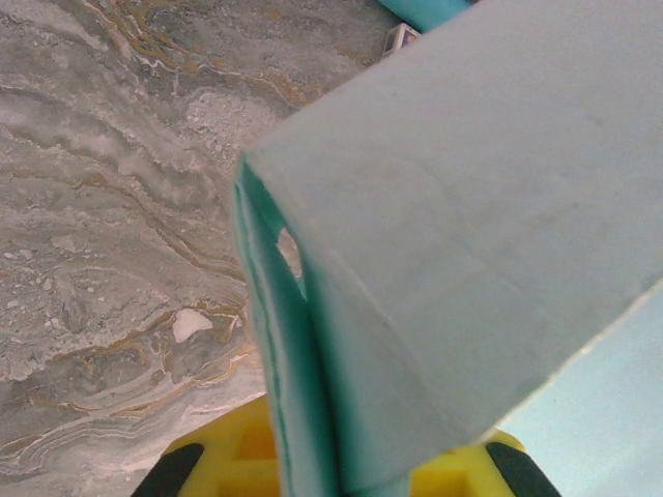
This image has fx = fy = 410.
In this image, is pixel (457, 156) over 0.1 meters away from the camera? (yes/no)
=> No.
